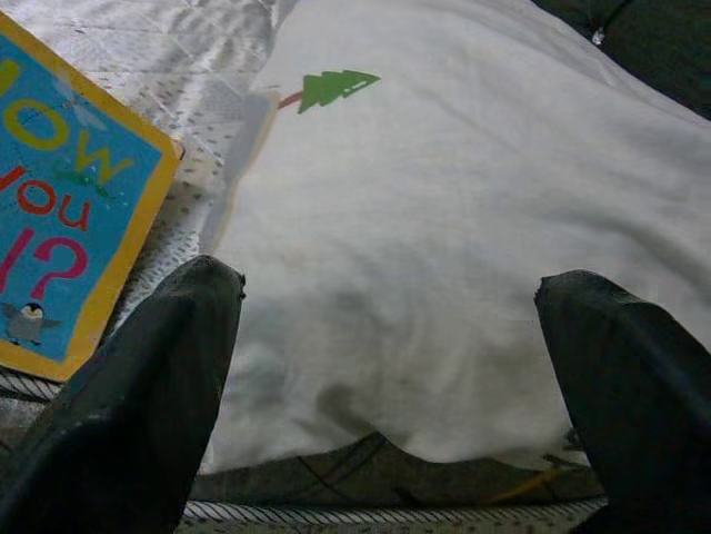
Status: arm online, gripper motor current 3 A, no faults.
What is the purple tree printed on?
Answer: The tree is green, not purple, and it is printed on the white fabric.
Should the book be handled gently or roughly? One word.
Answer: Gently
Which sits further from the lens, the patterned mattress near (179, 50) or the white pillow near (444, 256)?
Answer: patterned mattress
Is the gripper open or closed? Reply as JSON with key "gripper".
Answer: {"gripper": "open"}
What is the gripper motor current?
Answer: The gripper motor current is 3 A.
